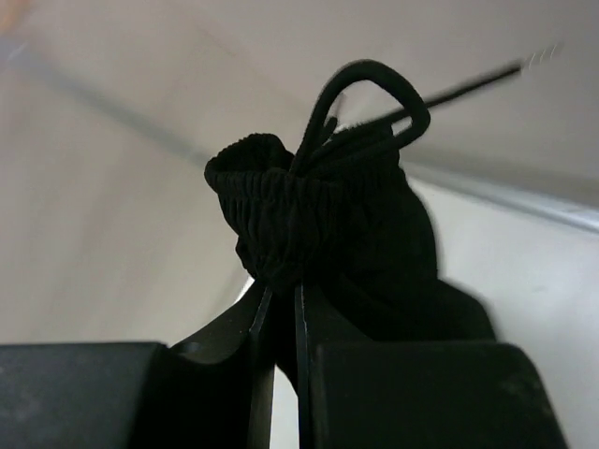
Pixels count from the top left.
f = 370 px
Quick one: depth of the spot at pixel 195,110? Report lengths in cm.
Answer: 56.3 cm
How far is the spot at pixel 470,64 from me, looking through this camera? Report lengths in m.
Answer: 0.308 m
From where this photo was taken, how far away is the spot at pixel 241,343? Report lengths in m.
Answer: 0.074 m
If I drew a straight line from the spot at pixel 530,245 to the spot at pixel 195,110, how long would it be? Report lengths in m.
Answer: 0.483 m
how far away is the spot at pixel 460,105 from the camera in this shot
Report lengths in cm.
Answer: 38.0 cm
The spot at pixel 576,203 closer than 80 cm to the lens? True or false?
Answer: True
